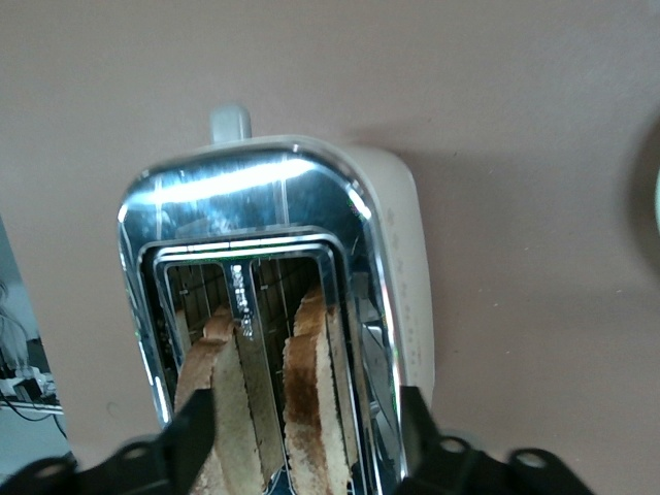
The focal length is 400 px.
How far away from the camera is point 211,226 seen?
19.8 centimetres

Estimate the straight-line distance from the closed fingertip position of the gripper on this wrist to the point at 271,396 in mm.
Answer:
64

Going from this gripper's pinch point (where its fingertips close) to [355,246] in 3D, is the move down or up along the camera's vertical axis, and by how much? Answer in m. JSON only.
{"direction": "up", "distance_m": 0.064}

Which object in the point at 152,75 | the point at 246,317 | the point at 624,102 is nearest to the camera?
the point at 246,317

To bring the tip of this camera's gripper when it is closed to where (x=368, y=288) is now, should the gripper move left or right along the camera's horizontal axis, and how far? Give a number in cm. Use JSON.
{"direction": "right", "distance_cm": 2.7}

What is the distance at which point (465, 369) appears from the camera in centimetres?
37.0

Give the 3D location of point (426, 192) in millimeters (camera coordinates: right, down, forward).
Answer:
(80, -51, 343)

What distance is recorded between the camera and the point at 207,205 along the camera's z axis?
0.196 metres

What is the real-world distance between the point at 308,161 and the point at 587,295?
0.903 ft

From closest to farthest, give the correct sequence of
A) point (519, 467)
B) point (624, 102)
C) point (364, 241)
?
point (519, 467) < point (364, 241) < point (624, 102)

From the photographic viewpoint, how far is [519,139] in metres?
0.315

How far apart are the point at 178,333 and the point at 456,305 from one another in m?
0.239

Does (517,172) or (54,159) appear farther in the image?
(54,159)

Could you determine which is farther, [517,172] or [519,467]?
[517,172]

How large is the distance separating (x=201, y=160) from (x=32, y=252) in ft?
1.405

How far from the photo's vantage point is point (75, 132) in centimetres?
43.1

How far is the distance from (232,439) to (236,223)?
4.19 inches

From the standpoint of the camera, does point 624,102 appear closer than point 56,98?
Yes

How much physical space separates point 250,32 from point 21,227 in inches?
14.73

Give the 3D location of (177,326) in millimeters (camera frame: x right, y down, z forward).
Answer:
(-87, 42, 223)

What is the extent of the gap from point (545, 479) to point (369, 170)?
0.149 meters

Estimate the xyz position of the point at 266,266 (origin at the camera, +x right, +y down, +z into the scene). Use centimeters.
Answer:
(-3.5, 0.8, 20.7)

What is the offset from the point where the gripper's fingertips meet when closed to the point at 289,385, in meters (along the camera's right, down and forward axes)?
(-0.009, -0.005, 0.006)

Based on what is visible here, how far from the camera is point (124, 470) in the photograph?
0.102 m

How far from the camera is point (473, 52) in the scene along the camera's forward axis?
0.310 m

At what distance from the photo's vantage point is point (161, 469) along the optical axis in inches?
4.05

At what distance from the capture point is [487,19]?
0.992 feet
